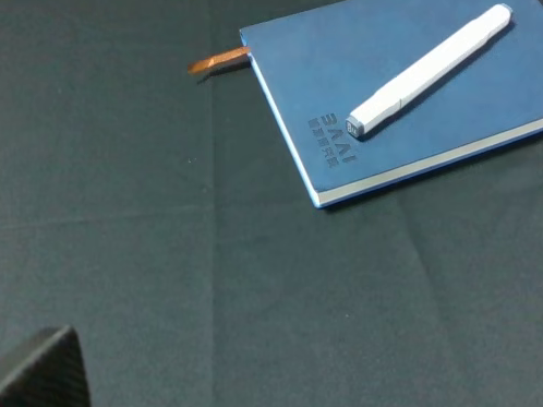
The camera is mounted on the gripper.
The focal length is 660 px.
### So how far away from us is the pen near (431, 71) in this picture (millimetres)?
423 millimetres.

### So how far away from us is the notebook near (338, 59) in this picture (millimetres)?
445 millimetres.

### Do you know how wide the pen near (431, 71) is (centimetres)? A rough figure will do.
2 centimetres.

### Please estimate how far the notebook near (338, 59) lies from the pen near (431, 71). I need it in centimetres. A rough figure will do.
6 centimetres.

